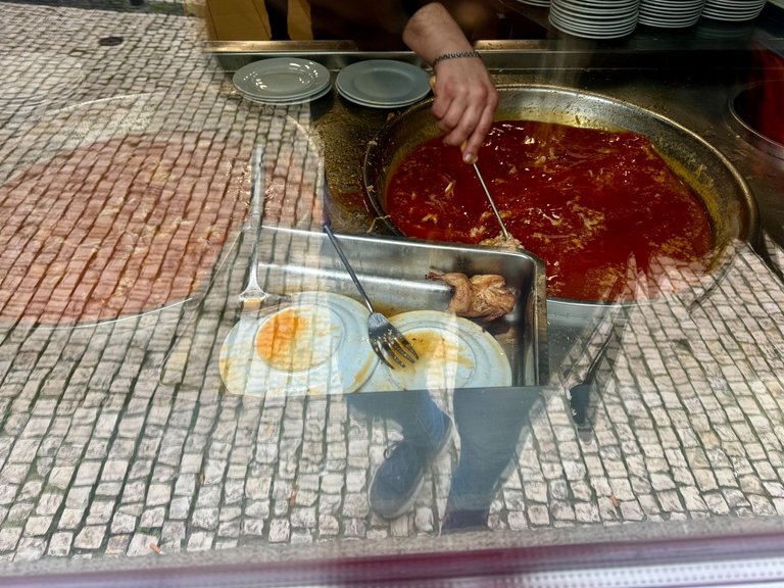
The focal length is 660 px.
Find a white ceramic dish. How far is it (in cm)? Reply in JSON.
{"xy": [299, 349], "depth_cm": 67.3}
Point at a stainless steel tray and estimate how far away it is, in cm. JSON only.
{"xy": [381, 284], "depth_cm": 80.4}
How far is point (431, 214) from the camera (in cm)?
113.2
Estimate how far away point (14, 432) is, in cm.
59.7
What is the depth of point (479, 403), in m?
0.61
